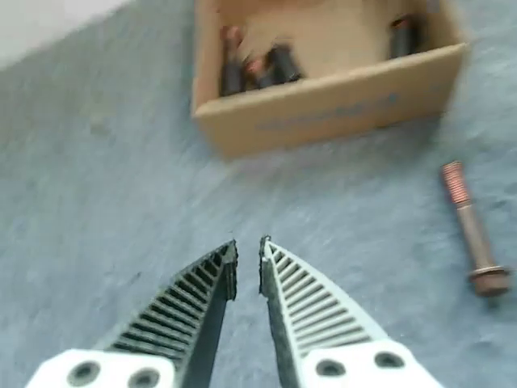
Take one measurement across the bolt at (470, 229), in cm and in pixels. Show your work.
Physical span ≈ 7.4 cm
Endpoints: (443, 166), (498, 294)
Span in the image = sqrt((498 - 443)^2 + (294 - 166)^2) = 139 px
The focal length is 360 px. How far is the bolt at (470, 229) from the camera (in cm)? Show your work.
Depth = focal length * physical span / span in the image = 360 * 7.4 / 139 = 19.2 cm
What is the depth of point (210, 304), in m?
0.101
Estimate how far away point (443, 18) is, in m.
0.213
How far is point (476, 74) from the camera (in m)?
0.230
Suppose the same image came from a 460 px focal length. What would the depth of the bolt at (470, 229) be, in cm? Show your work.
Depth = focal length * physical span / span in the image = 460 * 7.4 / 139 = 24.5 cm
